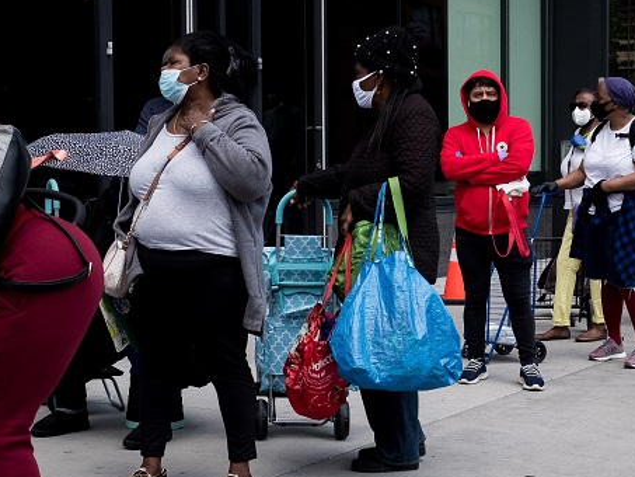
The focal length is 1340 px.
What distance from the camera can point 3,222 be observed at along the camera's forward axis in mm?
3838

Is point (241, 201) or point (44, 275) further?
point (241, 201)

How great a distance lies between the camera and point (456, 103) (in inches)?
635

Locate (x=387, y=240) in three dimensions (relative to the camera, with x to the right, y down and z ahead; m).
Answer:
(0.31, 0.01, 6.04)

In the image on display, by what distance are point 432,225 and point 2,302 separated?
9.36ft

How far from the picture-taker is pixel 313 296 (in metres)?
6.76

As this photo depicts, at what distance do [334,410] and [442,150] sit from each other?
2.61 meters

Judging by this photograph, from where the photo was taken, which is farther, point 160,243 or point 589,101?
point 589,101

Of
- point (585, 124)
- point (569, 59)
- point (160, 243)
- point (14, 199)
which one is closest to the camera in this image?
point (14, 199)

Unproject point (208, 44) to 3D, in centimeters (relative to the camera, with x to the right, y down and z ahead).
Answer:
(-44, -79, 542)

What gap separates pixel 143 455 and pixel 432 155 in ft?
6.23

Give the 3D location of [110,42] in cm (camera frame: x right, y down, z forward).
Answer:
(-162, -153, 1039)

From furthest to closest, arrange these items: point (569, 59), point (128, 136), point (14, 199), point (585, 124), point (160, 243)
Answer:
point (569, 59)
point (585, 124)
point (128, 136)
point (160, 243)
point (14, 199)

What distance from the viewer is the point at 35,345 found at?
391 cm

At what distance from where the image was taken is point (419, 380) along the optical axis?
5605 mm

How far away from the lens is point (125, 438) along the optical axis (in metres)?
6.49

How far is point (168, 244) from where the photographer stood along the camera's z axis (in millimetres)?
5348

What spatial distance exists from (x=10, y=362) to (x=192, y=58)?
6.23ft

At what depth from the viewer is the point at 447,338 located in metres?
5.69

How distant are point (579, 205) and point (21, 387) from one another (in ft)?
20.5

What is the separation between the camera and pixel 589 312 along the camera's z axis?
10.7 metres

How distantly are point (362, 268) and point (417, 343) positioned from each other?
0.44m

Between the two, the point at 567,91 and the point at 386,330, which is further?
the point at 567,91
